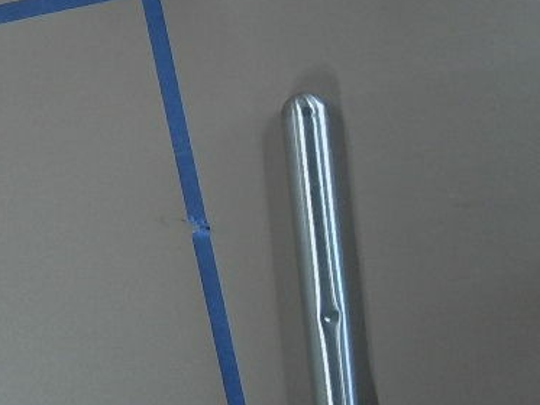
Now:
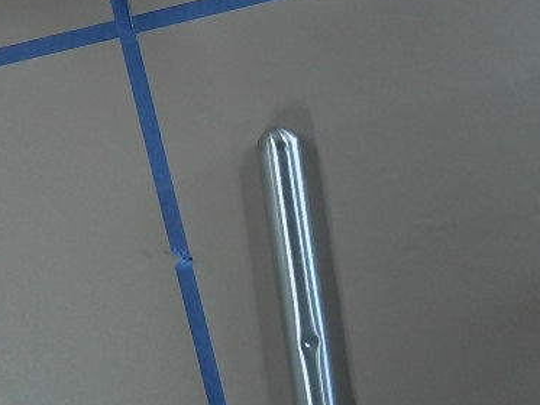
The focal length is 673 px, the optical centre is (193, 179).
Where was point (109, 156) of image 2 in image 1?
[126, 119]
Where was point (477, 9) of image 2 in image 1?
out of view
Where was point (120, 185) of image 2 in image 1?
[137, 150]
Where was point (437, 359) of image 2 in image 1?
[459, 338]
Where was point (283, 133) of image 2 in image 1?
[309, 99]
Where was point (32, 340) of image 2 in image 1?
[41, 308]
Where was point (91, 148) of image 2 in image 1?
[108, 109]
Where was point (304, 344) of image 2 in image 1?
[324, 319]
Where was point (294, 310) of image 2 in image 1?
[315, 283]
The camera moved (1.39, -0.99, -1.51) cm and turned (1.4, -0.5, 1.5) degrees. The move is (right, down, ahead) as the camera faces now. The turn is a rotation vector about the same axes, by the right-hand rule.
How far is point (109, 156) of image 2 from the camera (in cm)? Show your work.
Same point in image 1: (126, 119)
Lens distortion: small
With the camera's turn undone = (126, 119) rotated by (-1.4, 0.5, -1.5) degrees = (131, 137)
Shift in x = 131 − 109 = 22 px
Pixels from centre = 131 − 193 = -62 px
Depth = (focal length × move right − pixels from centre × move ahead) ÷ shift = (673 × 1.39 − (-62) × (-1.51)) ÷ 22 = (935.47 − 93.62) ÷ 22 = 841.85 ÷ 22 = 38.3 cm
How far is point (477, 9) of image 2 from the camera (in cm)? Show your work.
Same point in image 1: out of view, so can't triangulate
Depth ≈ 37.7 cm
